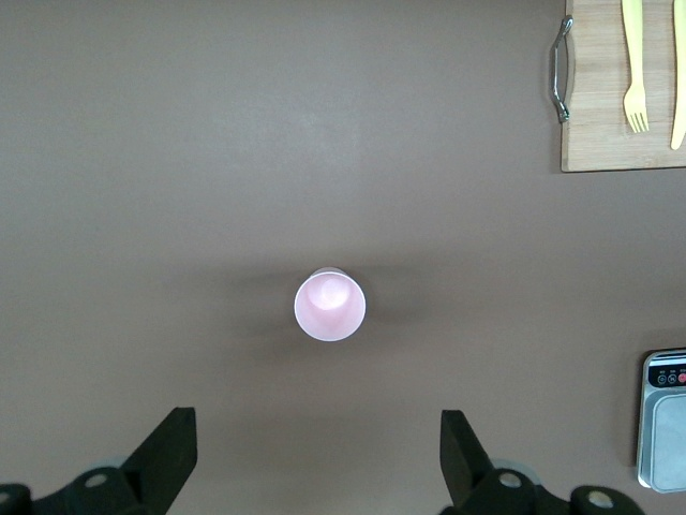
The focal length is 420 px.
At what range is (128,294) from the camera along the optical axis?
0.509m

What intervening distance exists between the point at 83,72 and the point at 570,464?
2.655 feet

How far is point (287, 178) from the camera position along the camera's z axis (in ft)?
1.634

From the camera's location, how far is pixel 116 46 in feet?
1.507

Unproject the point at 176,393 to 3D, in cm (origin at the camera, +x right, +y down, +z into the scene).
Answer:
(-22.0, 16.9, 53.5)

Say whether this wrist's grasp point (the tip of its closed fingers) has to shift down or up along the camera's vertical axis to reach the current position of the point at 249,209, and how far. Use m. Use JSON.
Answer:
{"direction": "up", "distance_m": 0.125}

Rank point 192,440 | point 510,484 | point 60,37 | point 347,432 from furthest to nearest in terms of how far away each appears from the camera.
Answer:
point 347,432 > point 60,37 > point 192,440 > point 510,484

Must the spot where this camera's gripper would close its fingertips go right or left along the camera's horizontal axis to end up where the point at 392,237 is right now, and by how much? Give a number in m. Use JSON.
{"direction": "right", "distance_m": 0.068}

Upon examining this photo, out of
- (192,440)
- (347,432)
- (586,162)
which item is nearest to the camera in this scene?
(192,440)

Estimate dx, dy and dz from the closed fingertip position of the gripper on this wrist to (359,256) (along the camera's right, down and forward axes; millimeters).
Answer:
(27, -69, 357)

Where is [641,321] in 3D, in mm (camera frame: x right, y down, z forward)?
(403, 81, 562)

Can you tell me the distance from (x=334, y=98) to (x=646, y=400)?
57.2 centimetres

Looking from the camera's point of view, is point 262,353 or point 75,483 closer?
point 75,483

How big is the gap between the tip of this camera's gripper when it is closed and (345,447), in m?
0.445

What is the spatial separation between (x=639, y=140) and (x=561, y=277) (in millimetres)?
194

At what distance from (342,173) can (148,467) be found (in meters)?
0.423

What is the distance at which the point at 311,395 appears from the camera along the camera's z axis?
54.9cm

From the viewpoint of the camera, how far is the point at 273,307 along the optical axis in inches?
20.66

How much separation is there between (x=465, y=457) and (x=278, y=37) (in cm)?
48.3

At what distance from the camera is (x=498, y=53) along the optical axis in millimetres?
489

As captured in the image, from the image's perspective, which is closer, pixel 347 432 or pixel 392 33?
pixel 392 33

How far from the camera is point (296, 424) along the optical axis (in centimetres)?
55.5

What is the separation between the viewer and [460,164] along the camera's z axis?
0.509 metres

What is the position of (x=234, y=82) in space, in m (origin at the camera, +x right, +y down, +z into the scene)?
(-0.129, -0.207, 0.474)

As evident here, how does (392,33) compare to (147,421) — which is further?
(147,421)

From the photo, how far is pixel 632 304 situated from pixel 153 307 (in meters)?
0.628

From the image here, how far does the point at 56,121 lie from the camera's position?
0.469m
